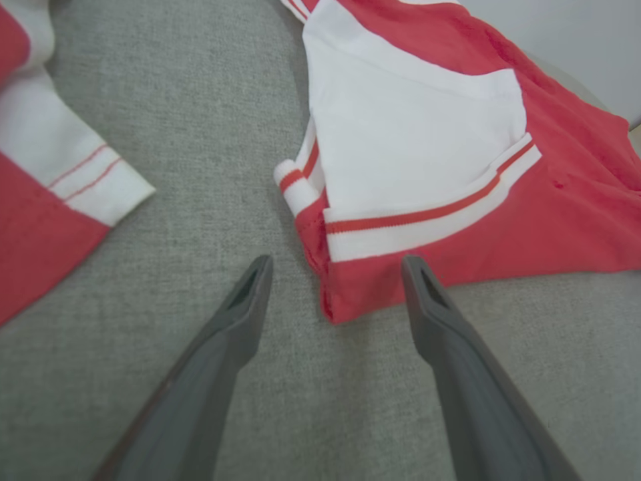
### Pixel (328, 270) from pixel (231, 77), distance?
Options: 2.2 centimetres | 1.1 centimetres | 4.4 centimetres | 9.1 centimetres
9.1 centimetres

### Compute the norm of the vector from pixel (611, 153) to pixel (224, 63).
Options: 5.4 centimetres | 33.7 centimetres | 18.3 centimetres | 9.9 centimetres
33.7 centimetres

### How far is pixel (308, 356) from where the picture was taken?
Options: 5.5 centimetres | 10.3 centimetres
10.3 centimetres

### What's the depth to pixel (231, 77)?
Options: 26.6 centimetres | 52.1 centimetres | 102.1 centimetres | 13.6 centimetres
13.6 centimetres

